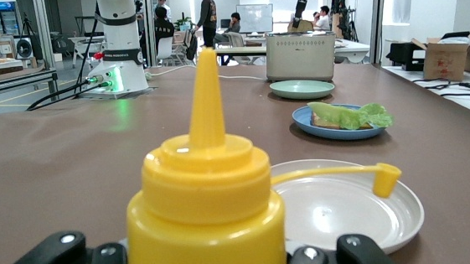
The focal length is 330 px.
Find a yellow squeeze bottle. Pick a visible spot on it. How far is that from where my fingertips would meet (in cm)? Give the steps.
Where the fingertips would meet: pixel (217, 222), depth ≈ 16.4 cm
Yellow squeeze bottle: pixel (205, 220), depth ≈ 8.5 cm
Forward = object depth − fingertip depth = 8.5 − 16.4 = -7.9 cm
Right of the fingertips ≈ 0.2 cm
Down from the fingertips ≈ -2.9 cm
Straight-line distance = √(forward² + right² + down²) = √((-7.9)² + 0.2² + (-2.9)²) = 8.4 cm
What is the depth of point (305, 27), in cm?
124.3
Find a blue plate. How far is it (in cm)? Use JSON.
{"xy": [302, 115], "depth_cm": 71.8}
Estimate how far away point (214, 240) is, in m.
0.08
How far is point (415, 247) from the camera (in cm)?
32.2
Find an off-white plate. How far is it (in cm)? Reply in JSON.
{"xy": [332, 205], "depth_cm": 38.8}
